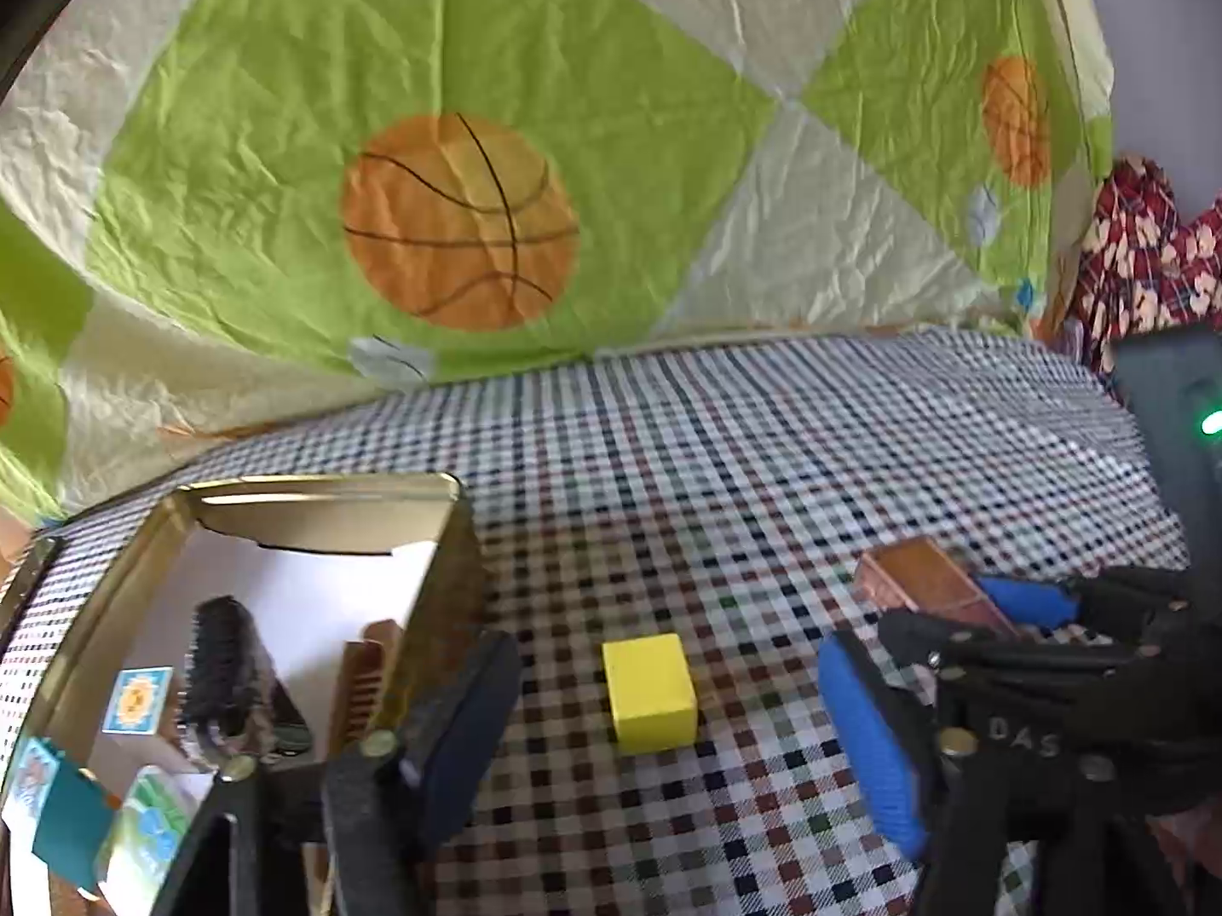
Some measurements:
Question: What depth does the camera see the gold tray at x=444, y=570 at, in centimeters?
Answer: 16.5 cm

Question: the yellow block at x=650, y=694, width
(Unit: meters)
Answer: 0.026 m

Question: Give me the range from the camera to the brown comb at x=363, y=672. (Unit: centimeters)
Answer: 15.4 cm

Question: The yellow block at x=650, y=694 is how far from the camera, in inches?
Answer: 5.8 in

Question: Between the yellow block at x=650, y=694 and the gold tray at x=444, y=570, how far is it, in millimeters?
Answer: 80 mm

